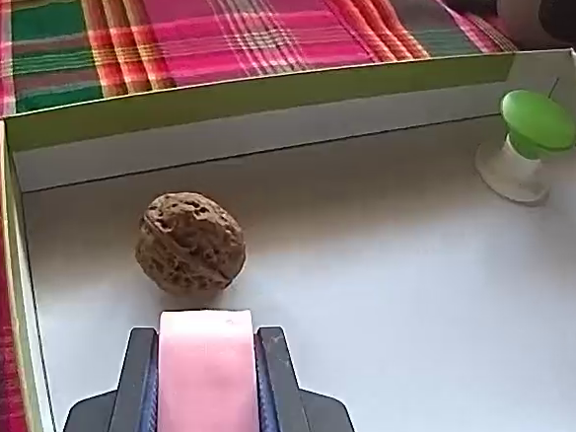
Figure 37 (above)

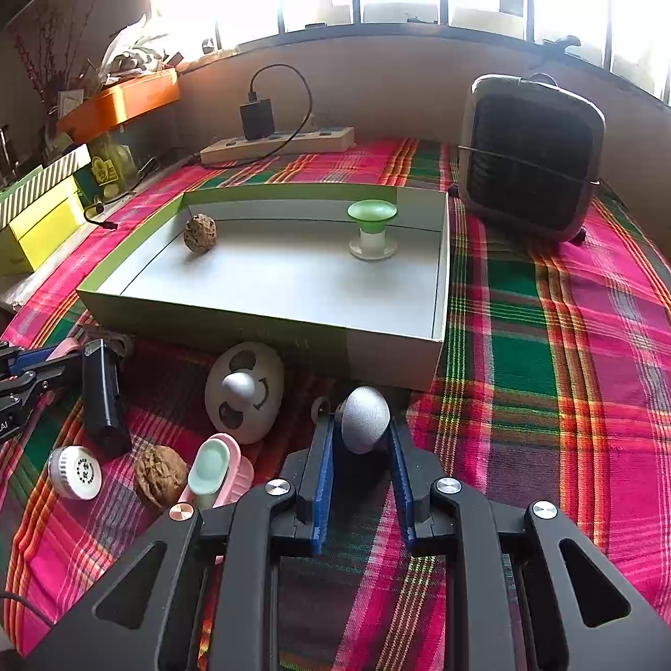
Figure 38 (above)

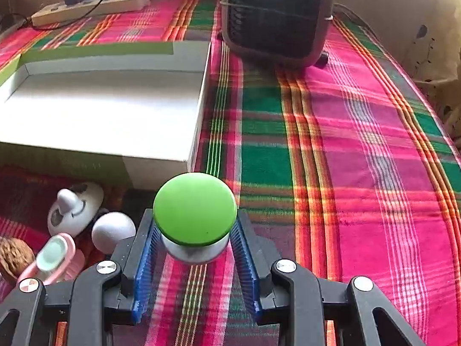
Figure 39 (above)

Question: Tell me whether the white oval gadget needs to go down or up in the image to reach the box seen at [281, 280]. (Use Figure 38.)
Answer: up

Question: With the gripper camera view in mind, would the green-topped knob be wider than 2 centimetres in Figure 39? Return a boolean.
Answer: true

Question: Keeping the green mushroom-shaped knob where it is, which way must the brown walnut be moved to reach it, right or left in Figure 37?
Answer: right

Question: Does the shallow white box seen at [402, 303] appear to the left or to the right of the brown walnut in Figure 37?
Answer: right

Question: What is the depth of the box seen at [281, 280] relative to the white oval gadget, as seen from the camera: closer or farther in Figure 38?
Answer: farther

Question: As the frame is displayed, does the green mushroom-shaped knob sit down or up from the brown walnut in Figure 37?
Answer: up

